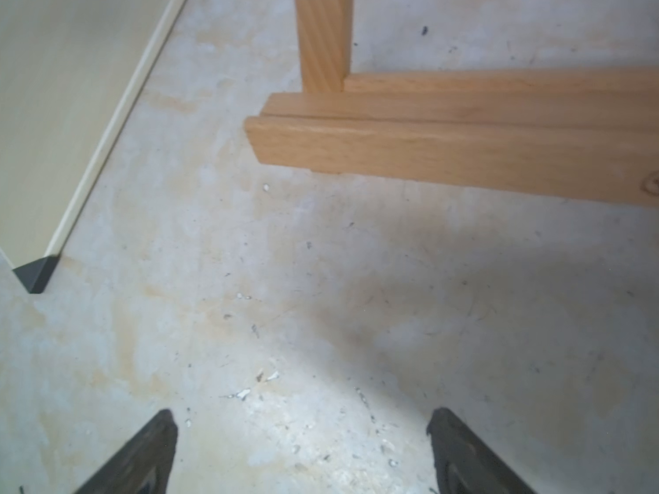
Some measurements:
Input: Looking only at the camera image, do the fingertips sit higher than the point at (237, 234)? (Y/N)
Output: N
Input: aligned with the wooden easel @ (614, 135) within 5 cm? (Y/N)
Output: N
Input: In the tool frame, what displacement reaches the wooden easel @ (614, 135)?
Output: right 8.8 cm; up 7.7 cm; forward 2.7 cm
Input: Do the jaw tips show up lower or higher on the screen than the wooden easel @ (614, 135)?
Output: lower
